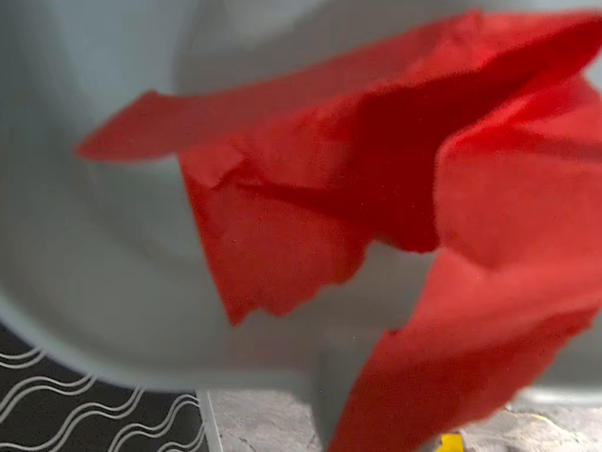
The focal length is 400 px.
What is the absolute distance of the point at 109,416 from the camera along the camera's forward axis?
0.48 metres

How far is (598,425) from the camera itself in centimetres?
28.6

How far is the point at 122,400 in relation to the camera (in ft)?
1.61

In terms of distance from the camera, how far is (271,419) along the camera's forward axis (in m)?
0.46

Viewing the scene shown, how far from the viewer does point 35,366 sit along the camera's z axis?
435 millimetres

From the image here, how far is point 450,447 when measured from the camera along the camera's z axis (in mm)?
349

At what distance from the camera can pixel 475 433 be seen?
1.115 ft

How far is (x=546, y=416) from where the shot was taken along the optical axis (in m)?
0.31
